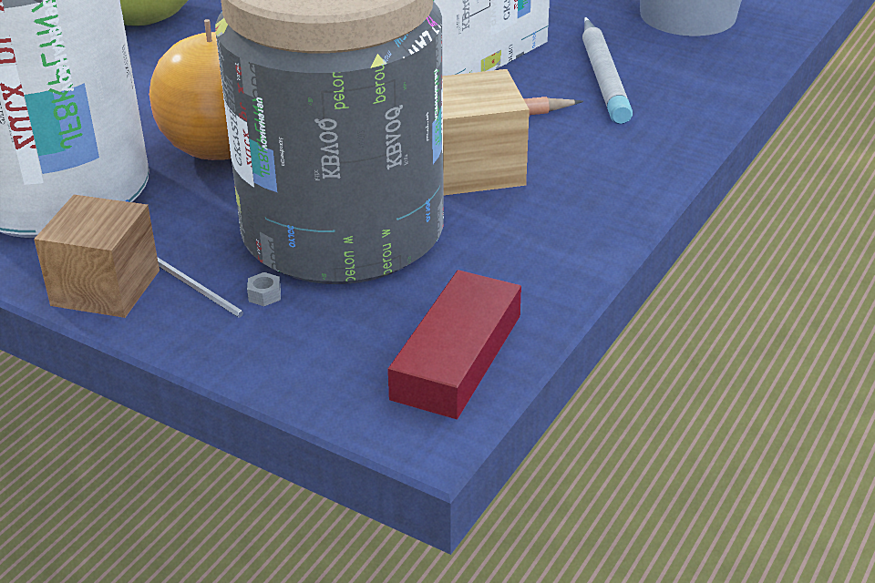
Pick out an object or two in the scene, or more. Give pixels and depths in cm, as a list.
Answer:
- marker (606,74): 64.9 cm
- block (455,344): 46.7 cm

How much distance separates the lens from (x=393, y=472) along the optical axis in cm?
43.9

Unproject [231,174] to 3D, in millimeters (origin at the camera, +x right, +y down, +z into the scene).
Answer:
(-98, -55, 595)

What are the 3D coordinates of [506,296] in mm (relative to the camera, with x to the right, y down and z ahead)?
(27, 2, 491)

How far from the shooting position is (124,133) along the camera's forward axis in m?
0.548

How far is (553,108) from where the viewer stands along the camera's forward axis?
636 mm

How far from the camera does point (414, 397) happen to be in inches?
18.14

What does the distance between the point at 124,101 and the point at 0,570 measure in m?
0.966

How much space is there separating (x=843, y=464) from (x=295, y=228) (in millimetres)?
1135

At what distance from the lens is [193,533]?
4.602 ft

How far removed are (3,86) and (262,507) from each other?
987 millimetres

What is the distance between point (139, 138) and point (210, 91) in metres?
0.038

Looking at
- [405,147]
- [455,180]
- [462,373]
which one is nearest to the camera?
[462,373]

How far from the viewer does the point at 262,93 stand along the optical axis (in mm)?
472

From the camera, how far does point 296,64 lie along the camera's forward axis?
46.1 cm

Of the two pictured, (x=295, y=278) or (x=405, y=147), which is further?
(x=295, y=278)

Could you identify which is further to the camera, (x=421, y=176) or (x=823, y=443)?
(x=823, y=443)

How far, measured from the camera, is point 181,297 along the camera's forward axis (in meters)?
0.519
